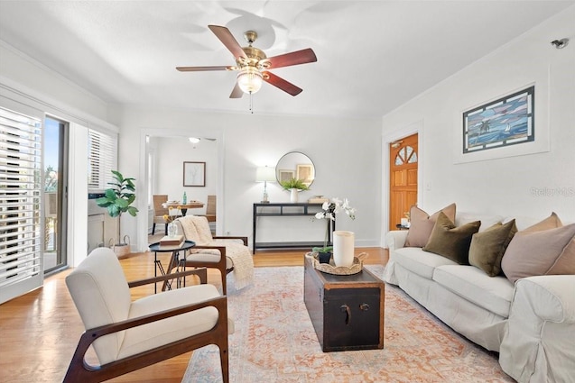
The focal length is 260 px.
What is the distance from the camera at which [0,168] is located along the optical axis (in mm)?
2577

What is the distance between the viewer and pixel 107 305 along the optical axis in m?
1.25

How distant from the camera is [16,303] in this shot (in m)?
2.60

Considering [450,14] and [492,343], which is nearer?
[492,343]

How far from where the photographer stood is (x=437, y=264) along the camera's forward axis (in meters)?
2.39

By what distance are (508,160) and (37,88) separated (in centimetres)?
519

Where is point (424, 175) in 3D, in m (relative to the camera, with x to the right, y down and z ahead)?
(2.04, -0.24, 3.95)

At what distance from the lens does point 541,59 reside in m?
2.33

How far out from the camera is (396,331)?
213 cm

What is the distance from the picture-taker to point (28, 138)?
289cm

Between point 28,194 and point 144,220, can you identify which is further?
point 144,220

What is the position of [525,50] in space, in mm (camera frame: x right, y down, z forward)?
(2207, -1305, 2459)

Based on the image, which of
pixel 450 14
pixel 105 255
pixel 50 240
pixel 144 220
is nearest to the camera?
pixel 105 255

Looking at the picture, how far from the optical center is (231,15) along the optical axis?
219 cm

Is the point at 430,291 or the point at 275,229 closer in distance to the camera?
the point at 430,291

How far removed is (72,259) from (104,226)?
660mm

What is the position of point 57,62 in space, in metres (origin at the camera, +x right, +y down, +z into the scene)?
(-2.66, -1.49, 3.06)

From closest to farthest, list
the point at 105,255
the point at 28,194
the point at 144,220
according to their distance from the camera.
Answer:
the point at 105,255 → the point at 28,194 → the point at 144,220

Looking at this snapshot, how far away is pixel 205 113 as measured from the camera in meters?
4.90

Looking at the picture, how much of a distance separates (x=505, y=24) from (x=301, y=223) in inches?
155

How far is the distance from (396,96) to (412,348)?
3526 mm

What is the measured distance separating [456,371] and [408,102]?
12.7 feet

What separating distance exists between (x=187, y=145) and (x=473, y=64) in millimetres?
6614
